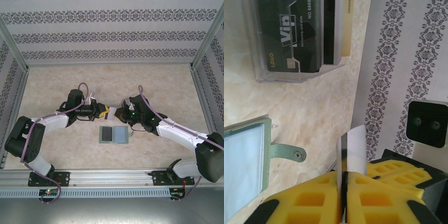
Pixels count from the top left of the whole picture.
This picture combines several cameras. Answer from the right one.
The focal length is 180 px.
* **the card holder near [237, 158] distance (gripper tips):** 14.6cm.
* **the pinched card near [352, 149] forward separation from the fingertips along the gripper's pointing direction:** 0.6cm.
